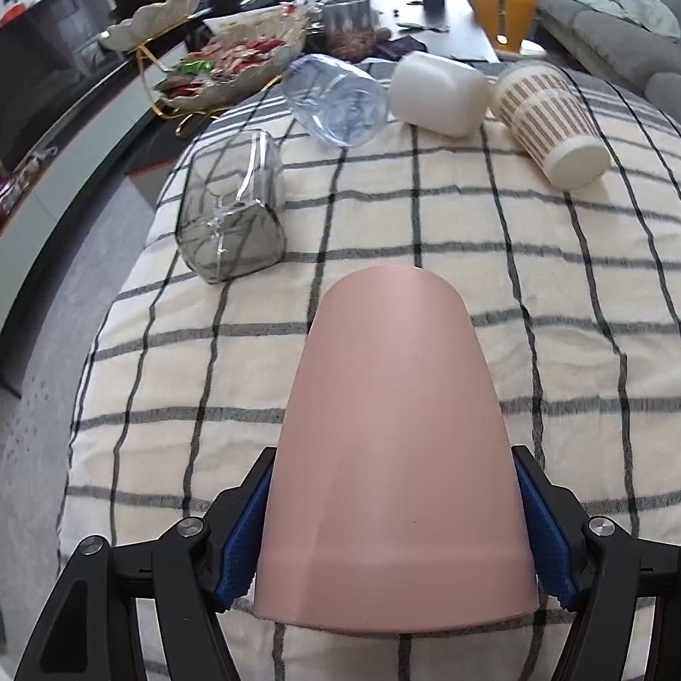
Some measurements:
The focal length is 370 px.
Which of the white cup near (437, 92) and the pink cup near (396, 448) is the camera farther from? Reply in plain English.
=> The white cup is farther.
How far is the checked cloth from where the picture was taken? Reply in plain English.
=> Roughly 18.0cm.
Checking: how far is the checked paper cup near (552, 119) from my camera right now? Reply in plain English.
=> Somewhere near 19.2cm.
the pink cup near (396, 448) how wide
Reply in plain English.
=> It measures about 6.1cm.
